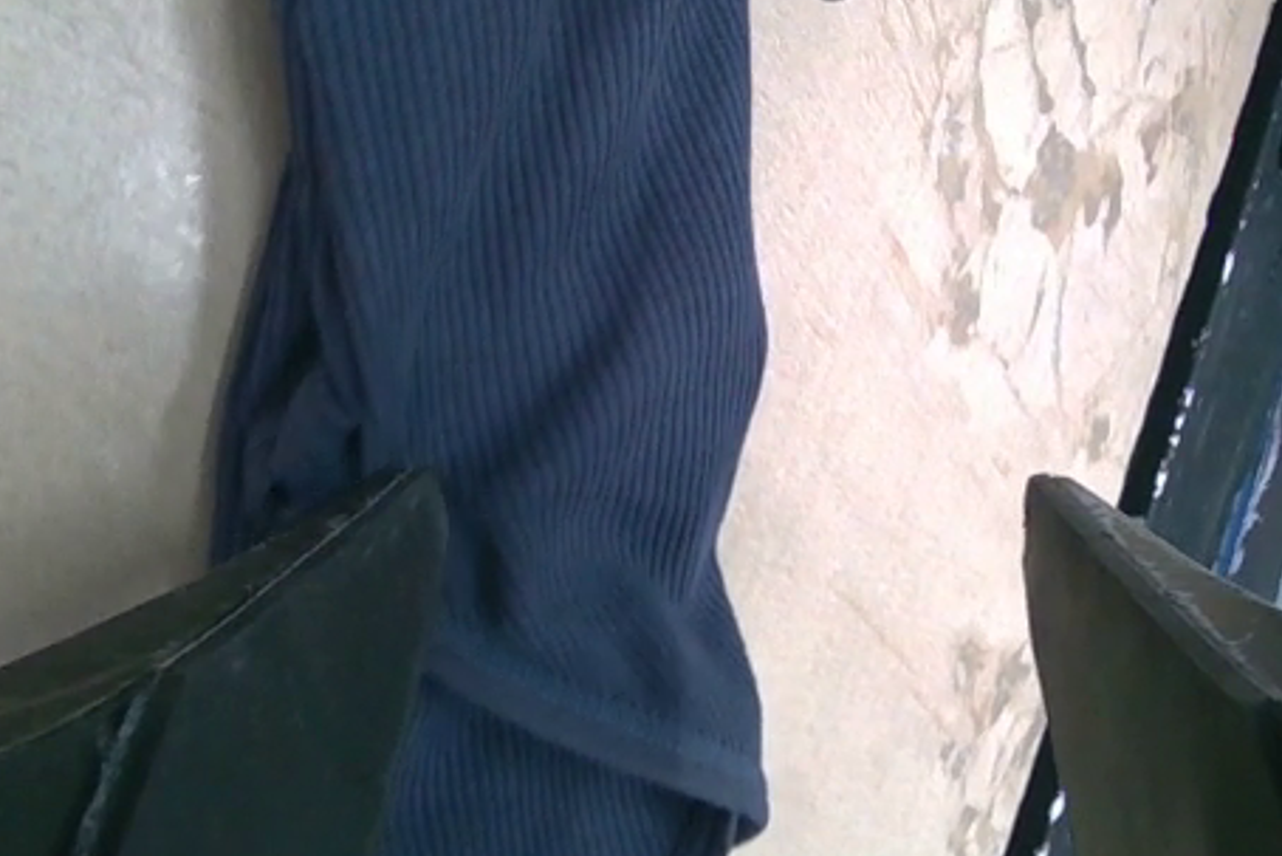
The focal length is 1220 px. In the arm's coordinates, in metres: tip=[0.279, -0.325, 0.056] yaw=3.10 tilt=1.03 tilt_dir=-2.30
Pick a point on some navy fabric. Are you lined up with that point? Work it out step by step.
Navy fabric: at (504, 331)
Going straight down, the gripper lands at: (594, 457)
Gap right in the image ≈ -0.011 m
Gap up in the image ≈ 0.018 m
Image right, in the arm's axes = (cos(yaw), sin(yaw)) = (cos(3.10), sin(3.10)) = (-0.999, 0.042)
Image up, in the arm's axes = (-sin(yaw), cos(yaw)) = (-0.042, -0.999)
Move = gap right × image right + gap up × image up = -0.011 × (-0.999, 0.042) + 0.018 × (-0.042, -0.999) = (0.010, -0.018) m
Goal = tip + move = (0.279, -0.325) + (0.010, -0.018) = (0.289, -0.343) m
Distance to move = √(0.010² + (-0.018)²) = 0.021 m
Lined up (within 0.02 m)? 0.021 ≥ 0.02, so no
